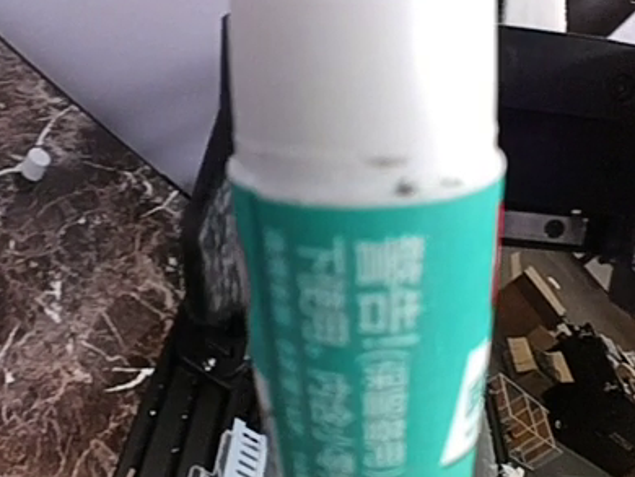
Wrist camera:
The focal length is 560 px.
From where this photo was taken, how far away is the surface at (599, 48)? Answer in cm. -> Roughly 12 centimetres from the viewpoint.
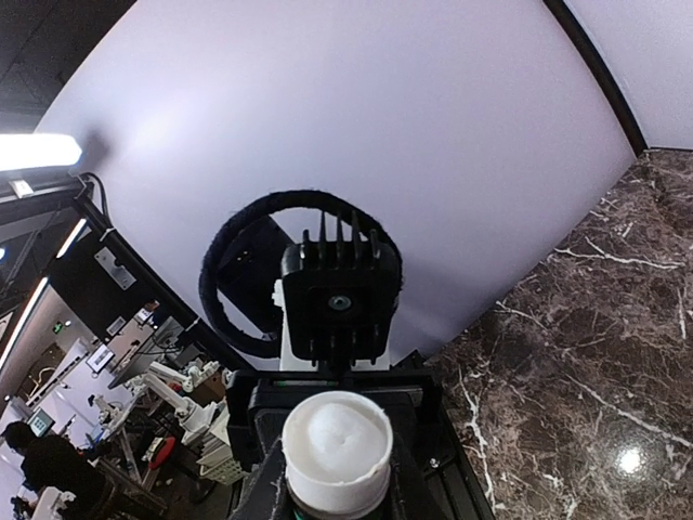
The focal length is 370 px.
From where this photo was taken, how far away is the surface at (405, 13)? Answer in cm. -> Roughly 58 centimetres from the viewpoint.
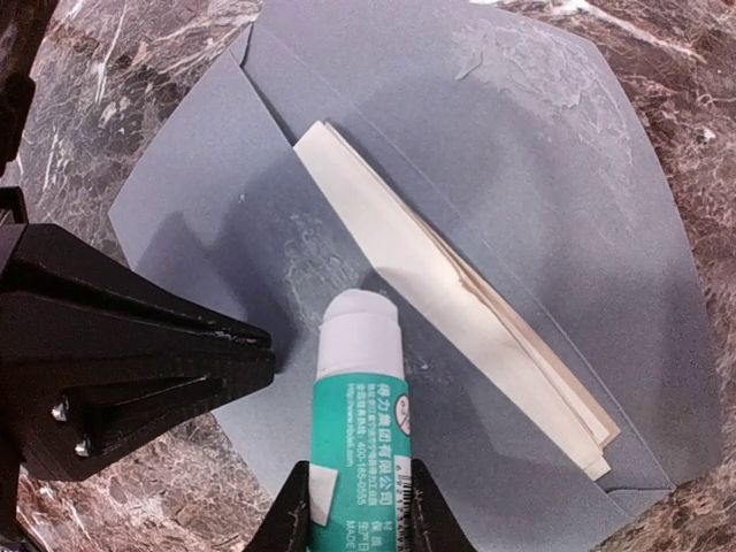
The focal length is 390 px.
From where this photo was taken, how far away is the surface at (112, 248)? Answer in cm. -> Roughly 16 centimetres from the viewpoint.
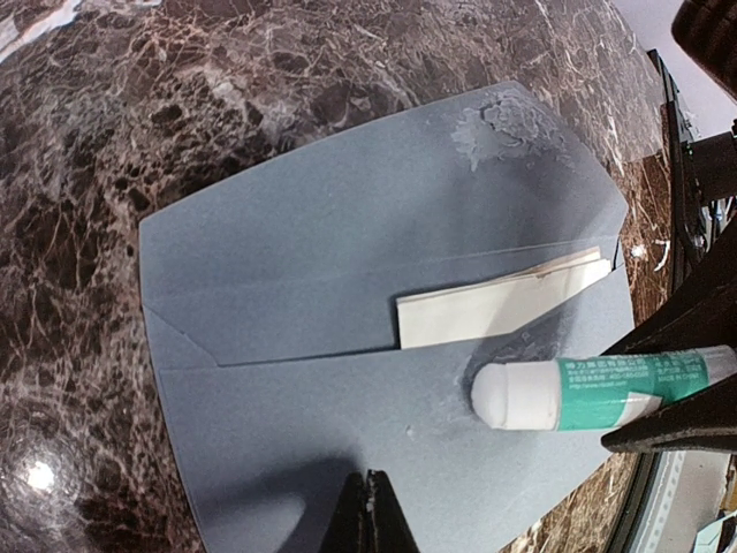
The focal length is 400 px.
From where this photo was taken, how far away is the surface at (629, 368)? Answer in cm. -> Roughly 9 centimetres from the viewpoint.
